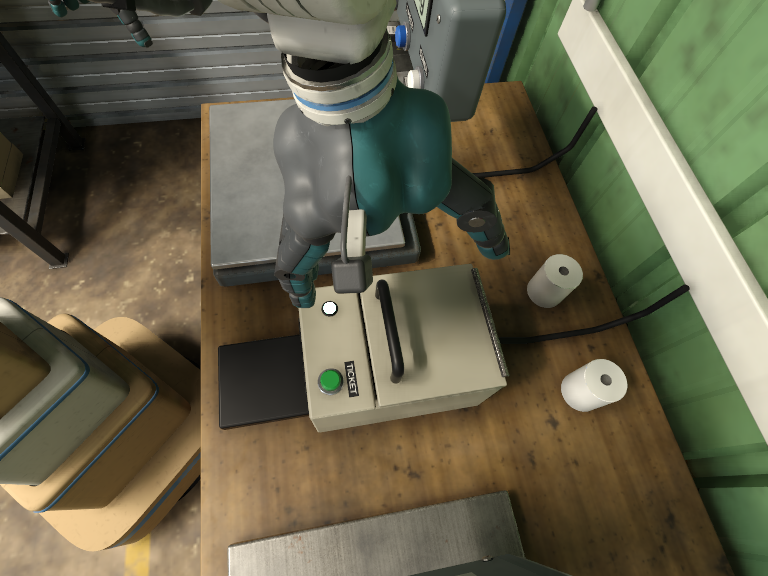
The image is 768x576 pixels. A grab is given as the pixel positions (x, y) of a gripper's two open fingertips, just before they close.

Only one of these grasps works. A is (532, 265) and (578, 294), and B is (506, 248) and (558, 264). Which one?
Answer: A

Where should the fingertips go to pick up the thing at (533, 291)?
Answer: [[534, 264], [575, 297]]

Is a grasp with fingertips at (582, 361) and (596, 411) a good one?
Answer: Yes

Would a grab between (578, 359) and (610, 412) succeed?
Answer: Yes

